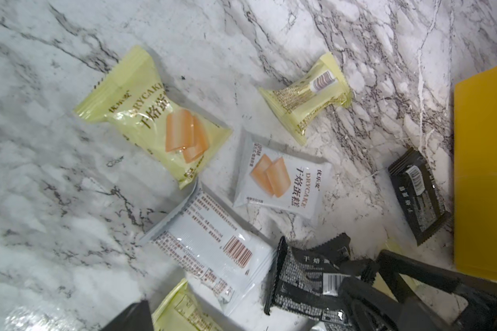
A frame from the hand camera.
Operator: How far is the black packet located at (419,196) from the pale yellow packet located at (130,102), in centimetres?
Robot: 25.3 centimetres
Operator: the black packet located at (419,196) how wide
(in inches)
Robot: 1.5 inches
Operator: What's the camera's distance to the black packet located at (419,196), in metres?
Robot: 0.256 metres
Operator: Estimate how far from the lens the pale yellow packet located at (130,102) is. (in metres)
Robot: 0.155 metres
